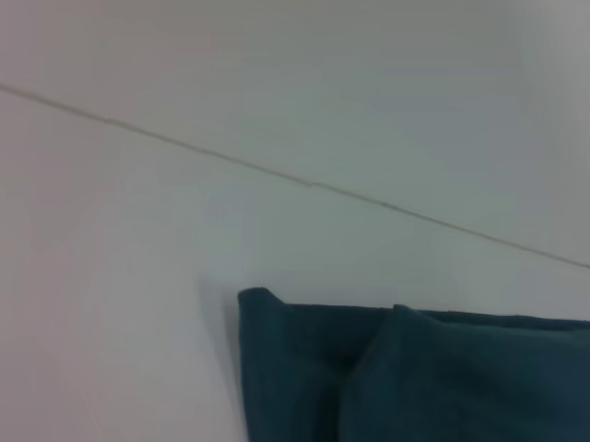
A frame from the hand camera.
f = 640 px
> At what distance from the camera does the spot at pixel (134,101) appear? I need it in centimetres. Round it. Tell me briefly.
31 cm from the camera.
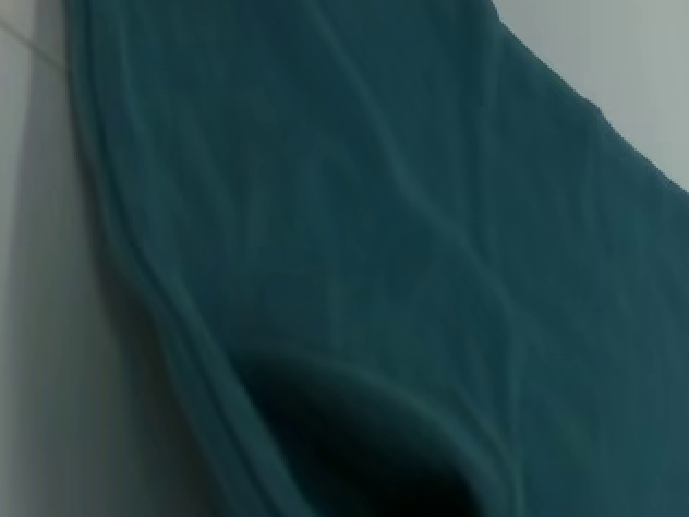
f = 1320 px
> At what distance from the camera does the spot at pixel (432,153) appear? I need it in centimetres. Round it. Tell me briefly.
43 cm from the camera.
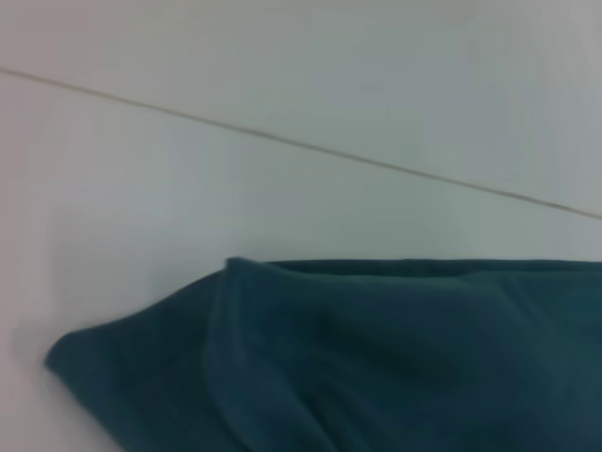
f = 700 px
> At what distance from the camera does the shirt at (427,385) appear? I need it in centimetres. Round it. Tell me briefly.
26 cm from the camera.
